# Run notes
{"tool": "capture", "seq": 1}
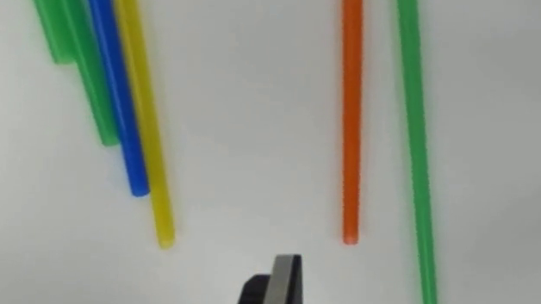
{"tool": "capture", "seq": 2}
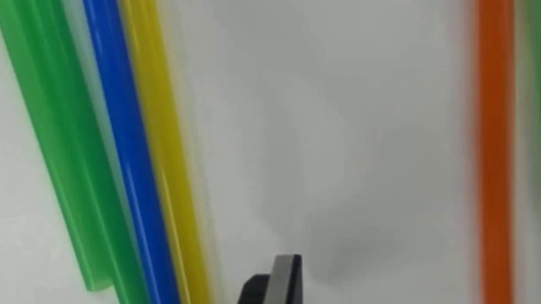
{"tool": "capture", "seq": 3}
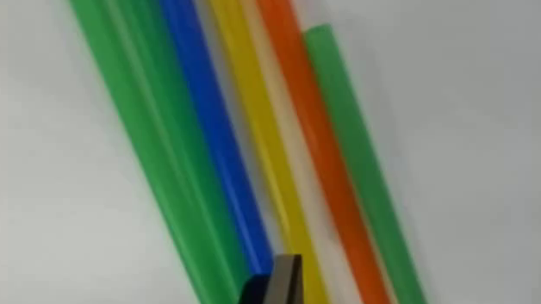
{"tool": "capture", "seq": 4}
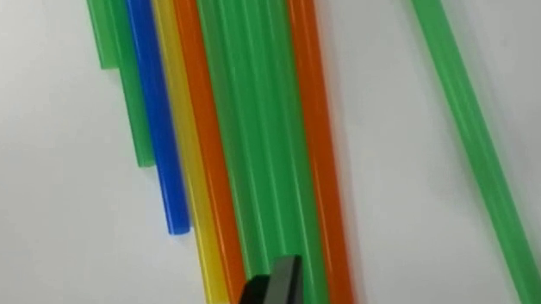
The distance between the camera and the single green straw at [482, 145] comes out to 16.1 cm.
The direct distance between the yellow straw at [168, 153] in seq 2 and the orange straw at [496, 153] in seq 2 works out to 8.3 cm.
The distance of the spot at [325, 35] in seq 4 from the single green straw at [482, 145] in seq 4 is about 5.6 cm.
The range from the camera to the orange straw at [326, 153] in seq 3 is 15.5 cm.
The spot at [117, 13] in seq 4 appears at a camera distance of 21.0 cm.
